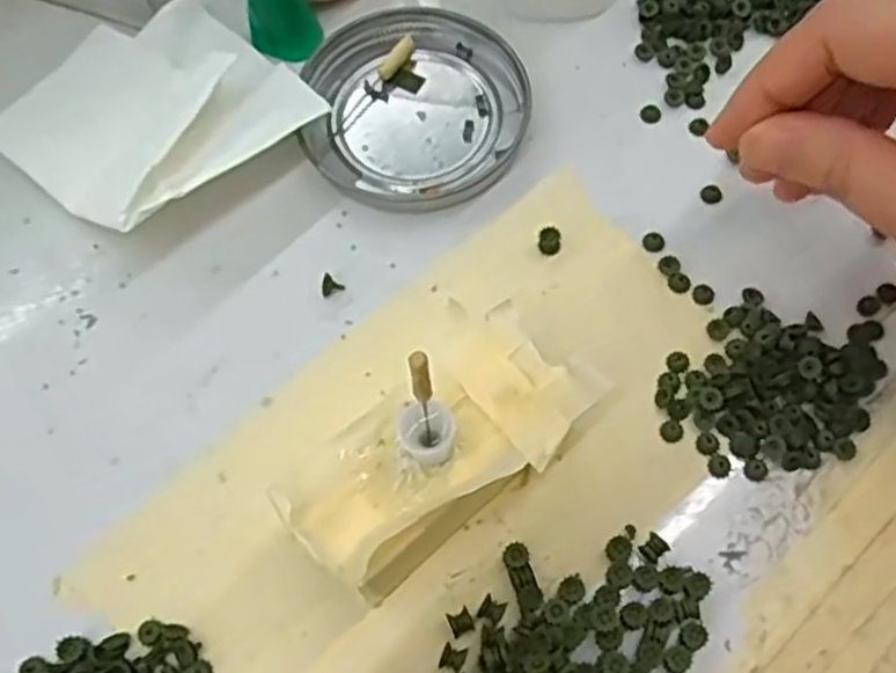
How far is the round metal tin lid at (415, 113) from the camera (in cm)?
29.8
